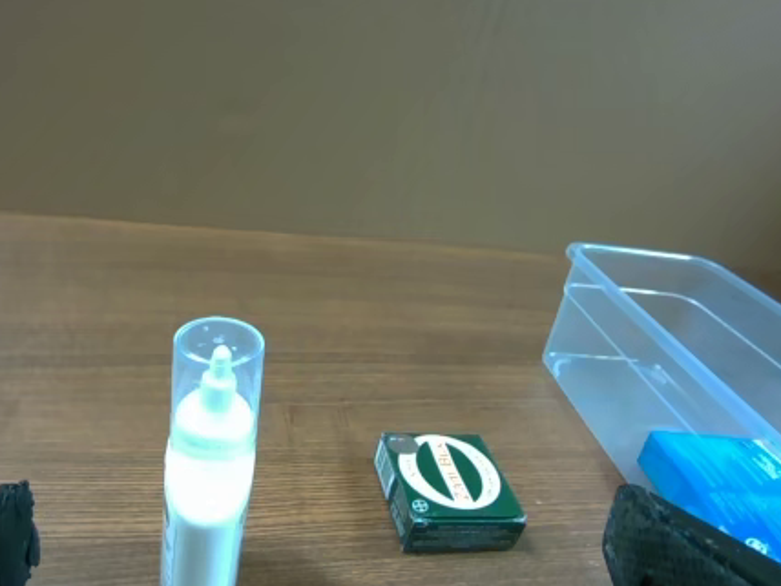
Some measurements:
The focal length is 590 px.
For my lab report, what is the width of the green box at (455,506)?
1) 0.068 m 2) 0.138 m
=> 1) 0.068 m
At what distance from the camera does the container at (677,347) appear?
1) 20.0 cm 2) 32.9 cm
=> 2) 32.9 cm
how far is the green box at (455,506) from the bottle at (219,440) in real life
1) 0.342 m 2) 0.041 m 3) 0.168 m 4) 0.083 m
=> 3) 0.168 m
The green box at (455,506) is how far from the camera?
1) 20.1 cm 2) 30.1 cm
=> 2) 30.1 cm
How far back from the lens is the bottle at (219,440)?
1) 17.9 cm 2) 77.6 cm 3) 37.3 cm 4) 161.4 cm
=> 1) 17.9 cm
